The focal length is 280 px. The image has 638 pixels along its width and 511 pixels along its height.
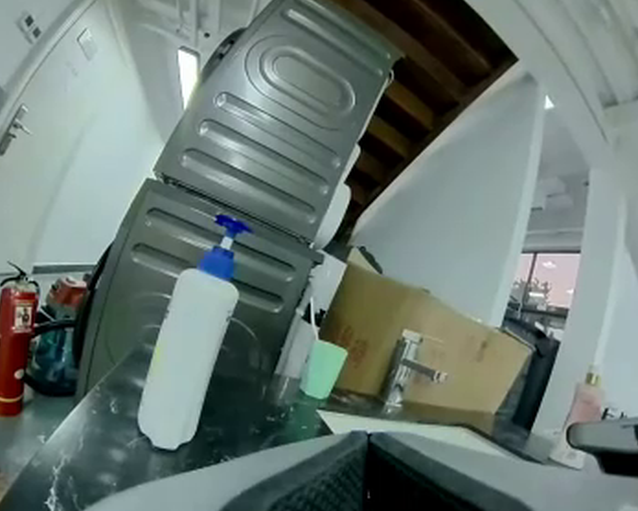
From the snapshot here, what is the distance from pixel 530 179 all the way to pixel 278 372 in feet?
4.770

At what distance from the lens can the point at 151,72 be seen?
2612 millimetres

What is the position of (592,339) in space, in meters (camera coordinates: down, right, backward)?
(0.449, 1.603, -1.109)

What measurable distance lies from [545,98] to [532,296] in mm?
4316

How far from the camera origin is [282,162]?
30.85 inches

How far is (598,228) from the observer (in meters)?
1.325

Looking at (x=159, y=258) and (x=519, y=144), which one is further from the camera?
(x=519, y=144)

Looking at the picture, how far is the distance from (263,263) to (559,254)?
5680 millimetres

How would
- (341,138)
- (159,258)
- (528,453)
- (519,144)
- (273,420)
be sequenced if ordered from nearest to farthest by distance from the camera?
(273,420)
(528,453)
(159,258)
(341,138)
(519,144)

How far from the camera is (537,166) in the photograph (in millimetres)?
1190

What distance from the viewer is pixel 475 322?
2.137 feet

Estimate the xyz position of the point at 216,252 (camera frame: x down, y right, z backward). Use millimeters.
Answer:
(-4, -91, -245)

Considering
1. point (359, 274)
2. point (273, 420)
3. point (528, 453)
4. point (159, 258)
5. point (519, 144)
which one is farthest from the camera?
point (519, 144)

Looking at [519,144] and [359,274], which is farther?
[519,144]

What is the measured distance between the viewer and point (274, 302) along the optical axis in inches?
30.41

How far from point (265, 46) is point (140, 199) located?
1.846 ft

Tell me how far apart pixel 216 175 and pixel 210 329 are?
60.6 cm

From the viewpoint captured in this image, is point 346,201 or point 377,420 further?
point 346,201

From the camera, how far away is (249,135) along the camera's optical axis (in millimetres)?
752

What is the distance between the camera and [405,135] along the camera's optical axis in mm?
1988

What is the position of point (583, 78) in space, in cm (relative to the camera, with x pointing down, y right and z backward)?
(-117.7, 153.2, -111.6)

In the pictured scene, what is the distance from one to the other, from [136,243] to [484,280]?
1310mm

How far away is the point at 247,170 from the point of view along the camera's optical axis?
75.1 centimetres
